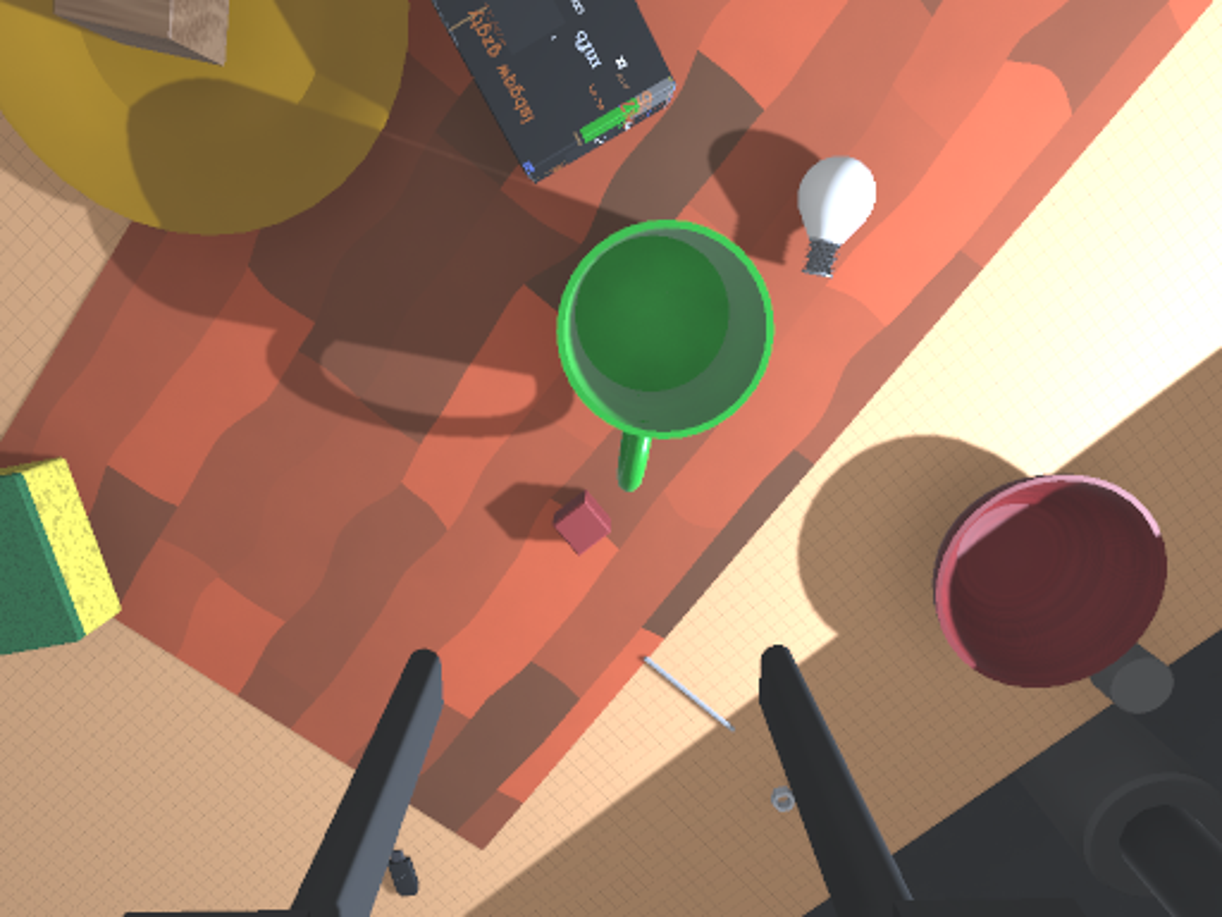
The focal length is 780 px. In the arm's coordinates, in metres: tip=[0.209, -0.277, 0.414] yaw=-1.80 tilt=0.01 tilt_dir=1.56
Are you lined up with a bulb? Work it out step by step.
Bulb: pixel (834, 208)
Where the gripper would land: (607, 370)
Offset right in the picture ≈ 0.108 m
Offset up in the picture ≈ 0.081 m
Picture right, in the arm's axes = (cos(yaw), sin(yaw)) = (cos(-1.80), sin(-1.80)) = (-0.227, -0.974)
Picture up, in the arm's axes = (-sin(yaw), cos(yaw)) = (0.974, -0.227)
Move = offset right × picture right + offset up × picture up = 0.108 × (-0.227, -0.974) + 0.081 × (0.974, -0.227) = (0.054, -0.124) m
Goal = tip + move = (0.209, -0.277) + (0.054, -0.124) = (0.263, -0.401) m
Length of the move = √(0.054² + (-0.124)²) = 0.135 m
Lined up (within 0.02 m)? 0.135 ≥ 0.02, so no
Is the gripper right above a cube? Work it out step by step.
Cube: pixel (581, 521)
Where the gripper would land: (607, 370)
Offset right in the picture ≈ -0.014 m
Offset up in the picture ≈ -0.079 m
Picture right, in the arm's axes = (cos(yaw), sin(yaw)) = (cos(-1.80), sin(-1.80)) = (-0.227, -0.974)
Picture up, in the arm's axes = (-sin(yaw), cos(yaw)) = (0.974, -0.227)
Move = offset right × picture right + offset up × picture up = -0.014 × (-0.227, -0.974) + (-0.079) × (0.974, -0.227) = (-0.074, 0.032) m
Goal = tip + move = (0.209, -0.277) + (-0.074, 0.032) = (0.135, -0.245) m
Length of the move = √((-0.074)² + 0.032²) = 0.081 m
Lined up (within 0.02 m)? 0.081 ≥ 0.02, so no
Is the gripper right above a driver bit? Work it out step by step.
Driver bit: pixel (688, 693)
Where the gripper would land: (607, 370)
Offset right in the picture ≈ 0.048 m
Offset up in the picture ≈ -0.196 m
Picture right, in the arm's axes = (cos(yaw), sin(yaw)) = (cos(-1.80), sin(-1.80)) = (-0.227, -0.974)
Picture up, in the arm's axes = (-sin(yaw), cos(yaw)) = (0.974, -0.227)
Move = offset right × picture right + offset up × picture up = 0.048 × (-0.227, -0.974) + (-0.196) × (0.974, -0.227) = (-0.202, -0.002) m
Goal = tip + move = (0.209, -0.277) + (-0.202, -0.002) = (0.007, -0.279) m
Length of the move = √((-0.202)² + (-0.002)²) = 0.202 m
Lined up (within 0.02 m)? 0.202 ≥ 0.02, so no
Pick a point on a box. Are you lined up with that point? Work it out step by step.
Box: pixel (559, 72)
Where the gripper would land: (607, 370)
Offset right in the picture ≈ -0.021 m
Offset up in the picture ≈ 0.137 m
Picture right, in the arm's axes = (cos(yaw), sin(yaw)) = (cos(-1.80), sin(-1.80)) = (-0.227, -0.974)
Picture up, in the arm's axes = (-sin(yaw), cos(yaw)) = (0.974, -0.227)
Move = offset right × picture right + offset up × picture up = -0.021 × (-0.227, -0.974) + 0.137 × (0.974, -0.227) = (0.138, -0.011) m
Goal = tip + move = (0.209, -0.277) + (0.138, -0.011) = (0.347, -0.288) m
Length of the move = √(0.138² + (-0.011)²) = 0.138 m
Lined up (within 0.02 m)? 0.138 ≥ 0.02, so no
